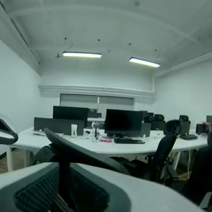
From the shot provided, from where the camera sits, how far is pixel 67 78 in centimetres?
444.9

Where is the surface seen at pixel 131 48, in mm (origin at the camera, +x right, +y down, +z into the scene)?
(1072, -2173, 4018)

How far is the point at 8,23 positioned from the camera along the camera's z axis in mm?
1519

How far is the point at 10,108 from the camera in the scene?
72.06 inches

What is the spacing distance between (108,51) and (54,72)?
2.484 metres

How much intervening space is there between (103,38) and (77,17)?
1246mm

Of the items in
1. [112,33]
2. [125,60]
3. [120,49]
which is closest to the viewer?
[112,33]

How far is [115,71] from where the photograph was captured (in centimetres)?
497.7

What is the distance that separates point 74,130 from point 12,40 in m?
3.018

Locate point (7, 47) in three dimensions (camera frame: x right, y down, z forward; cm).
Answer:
(-215.2, -149.6, 157.6)

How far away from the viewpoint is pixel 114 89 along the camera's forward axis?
4.748 m

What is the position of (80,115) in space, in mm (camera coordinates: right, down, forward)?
(-437, 175, 1838)

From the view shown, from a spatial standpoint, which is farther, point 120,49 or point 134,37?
point 120,49

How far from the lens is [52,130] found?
1.544 metres

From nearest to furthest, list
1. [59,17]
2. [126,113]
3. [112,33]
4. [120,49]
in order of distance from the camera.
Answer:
[126,113] < [59,17] < [112,33] < [120,49]

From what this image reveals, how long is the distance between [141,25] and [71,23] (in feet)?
6.551

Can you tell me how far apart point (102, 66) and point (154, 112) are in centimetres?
333.6

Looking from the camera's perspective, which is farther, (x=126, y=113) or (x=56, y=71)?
(x=56, y=71)

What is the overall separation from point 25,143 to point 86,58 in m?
4.565

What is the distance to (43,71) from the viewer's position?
4144 millimetres

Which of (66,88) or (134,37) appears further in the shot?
(66,88)

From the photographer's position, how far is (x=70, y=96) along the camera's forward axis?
16.050 ft

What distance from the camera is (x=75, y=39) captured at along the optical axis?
10.688 feet
